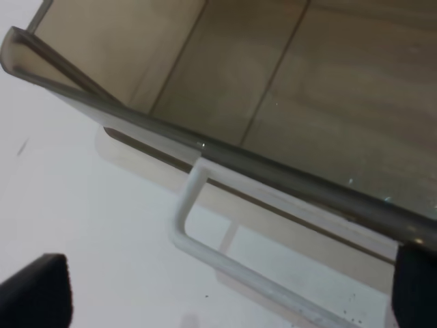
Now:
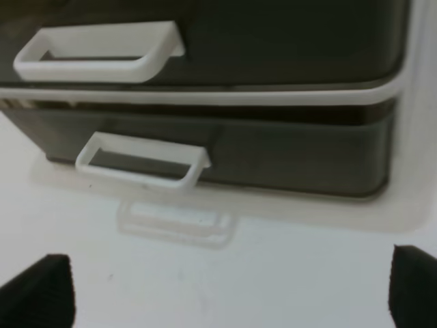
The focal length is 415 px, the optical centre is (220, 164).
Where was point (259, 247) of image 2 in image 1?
out of view
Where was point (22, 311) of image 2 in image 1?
on the gripper
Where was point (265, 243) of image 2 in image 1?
out of view
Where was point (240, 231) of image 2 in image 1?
out of view
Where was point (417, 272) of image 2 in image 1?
on the gripper
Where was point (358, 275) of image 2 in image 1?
out of view
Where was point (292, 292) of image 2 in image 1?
out of view
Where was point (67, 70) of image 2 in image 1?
out of view
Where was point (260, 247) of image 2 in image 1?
out of view
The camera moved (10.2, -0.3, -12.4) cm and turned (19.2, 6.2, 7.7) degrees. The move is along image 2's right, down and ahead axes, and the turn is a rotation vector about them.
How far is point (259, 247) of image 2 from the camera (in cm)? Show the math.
Same point in image 1: out of view, so can't triangulate
Depth ≈ 34.8 cm
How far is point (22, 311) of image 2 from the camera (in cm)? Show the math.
Same point in image 1: it moves with the camera, so can't triangulate
Depth ≈ 9.3 cm
